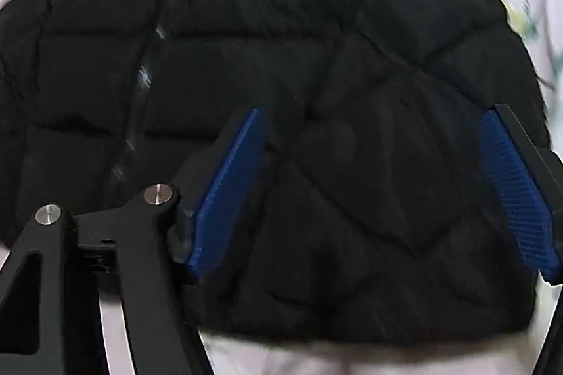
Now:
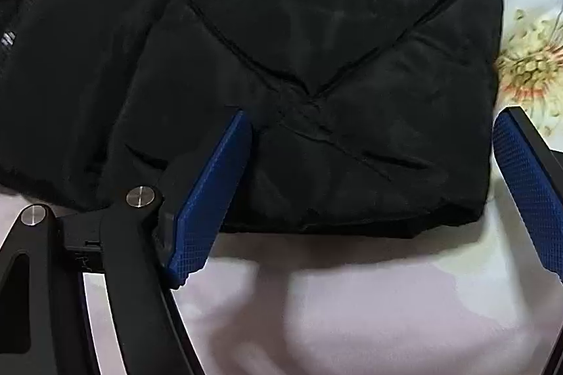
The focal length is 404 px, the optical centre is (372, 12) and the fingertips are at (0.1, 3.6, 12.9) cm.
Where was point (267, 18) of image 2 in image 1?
[373, 191]
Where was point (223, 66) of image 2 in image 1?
[339, 229]
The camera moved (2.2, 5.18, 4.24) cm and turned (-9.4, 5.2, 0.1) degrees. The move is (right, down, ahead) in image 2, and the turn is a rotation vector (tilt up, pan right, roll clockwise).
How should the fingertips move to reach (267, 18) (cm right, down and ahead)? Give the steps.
Match in image 1: (373, 191)
Lens distortion: too large to triangulate
Depth ~ 14.3 cm
Right of the camera = (x - centre x) * depth / focal length = (267 - 372) * 14.3 / 404 = -3.7 cm
Down from the camera = (y - centre y) * depth / focal length = (18 - 12) * 14.3 / 404 = 0.2 cm
From the fingertips = (right, down, depth) - fingertips = (-3.7, 0.2, 14.3) - (0.1, 3.6, 12.9) = (-3.8, -3.4, 1.4) cm
Would the fingertips close on that exact spot? no
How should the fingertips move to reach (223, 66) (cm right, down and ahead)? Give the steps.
Match in image 1: (339, 229)
Lens distortion: too large to triangulate
Depth ~ 13.6 cm
Right of the camera ~ -5.3 cm
Down from the camera ~ 1.9 cm
From the fingertips = (right, down, depth) - fingertips = (-5.3, 1.9, 13.6) - (0.1, 3.6, 12.9) = (-5.4, -1.7, 0.7) cm
Would the fingertips close on that exact spot? no
